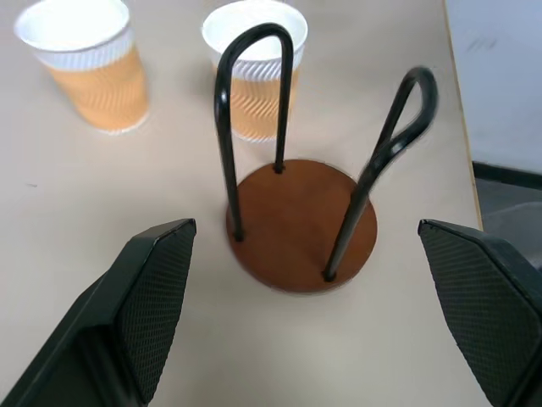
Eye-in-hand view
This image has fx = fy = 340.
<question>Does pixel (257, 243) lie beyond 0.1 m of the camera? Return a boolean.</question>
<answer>true</answer>
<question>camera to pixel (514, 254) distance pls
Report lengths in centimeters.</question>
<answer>7.2 cm</answer>
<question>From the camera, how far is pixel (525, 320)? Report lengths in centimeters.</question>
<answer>6.1 cm</answer>
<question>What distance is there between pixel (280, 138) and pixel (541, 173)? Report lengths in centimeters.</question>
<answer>99.1 cm</answer>
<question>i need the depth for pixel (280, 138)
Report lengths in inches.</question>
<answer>9.1 in</answer>
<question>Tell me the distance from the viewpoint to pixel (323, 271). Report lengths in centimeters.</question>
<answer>21.5 cm</answer>
